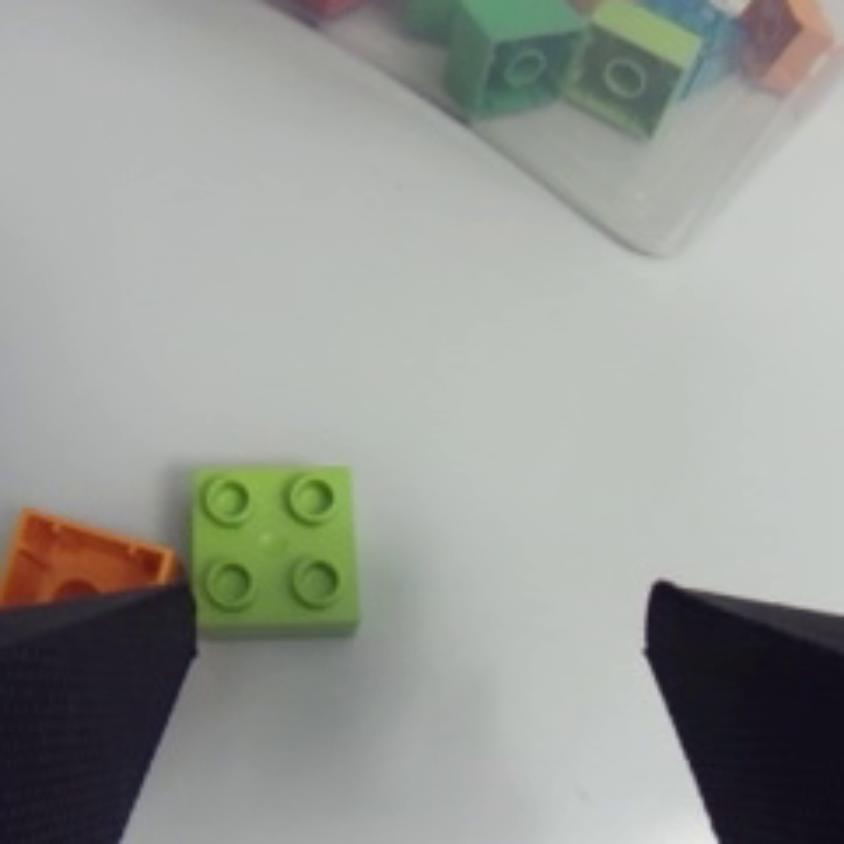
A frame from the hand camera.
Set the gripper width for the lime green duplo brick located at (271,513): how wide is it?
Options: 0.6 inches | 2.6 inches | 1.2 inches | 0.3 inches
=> 1.2 inches
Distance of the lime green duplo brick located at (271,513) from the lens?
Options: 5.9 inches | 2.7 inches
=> 5.9 inches
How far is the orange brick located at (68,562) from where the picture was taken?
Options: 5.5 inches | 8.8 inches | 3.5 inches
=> 5.5 inches
